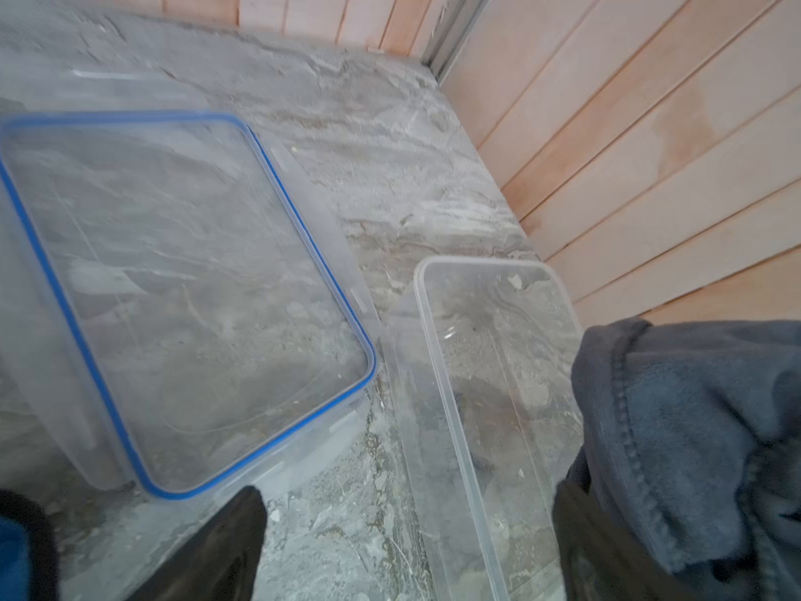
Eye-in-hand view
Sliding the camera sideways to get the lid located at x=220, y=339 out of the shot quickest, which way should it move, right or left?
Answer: Right.
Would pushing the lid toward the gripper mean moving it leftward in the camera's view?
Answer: No.
